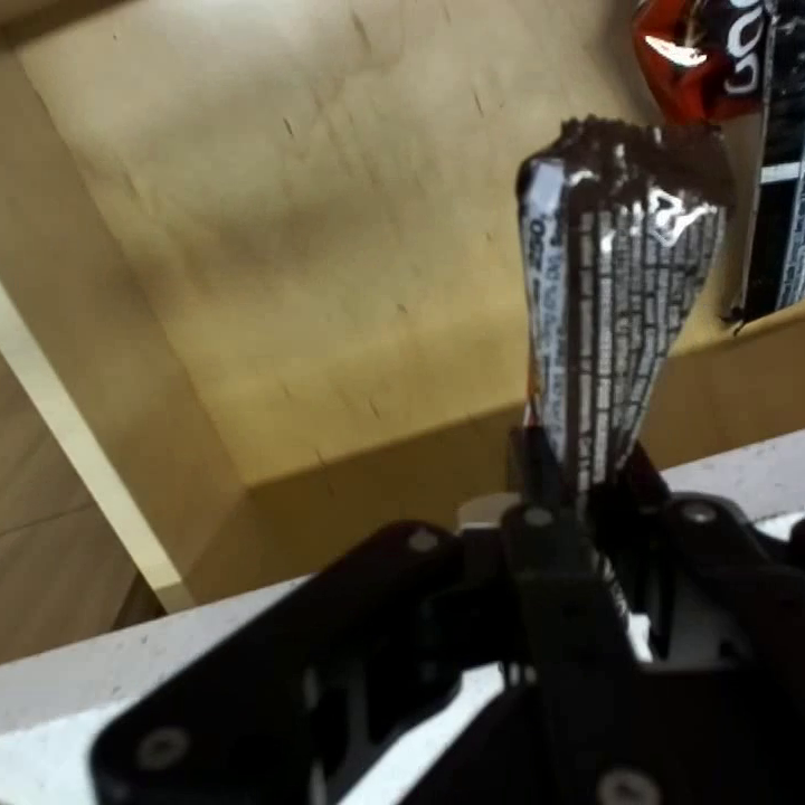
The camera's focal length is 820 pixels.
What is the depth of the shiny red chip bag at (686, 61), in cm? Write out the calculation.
Actual size ≈ 4.0 cm
Edge pixels: (638, 61), (763, 61)
Apparent size = 763 - 638 = 125 px
Depth = focal length * actual size / apparent size = 820 * 4.0 / 125 = 26.2 cm
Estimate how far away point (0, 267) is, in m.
0.26
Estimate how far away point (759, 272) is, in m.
0.32
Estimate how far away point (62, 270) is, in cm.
29.4
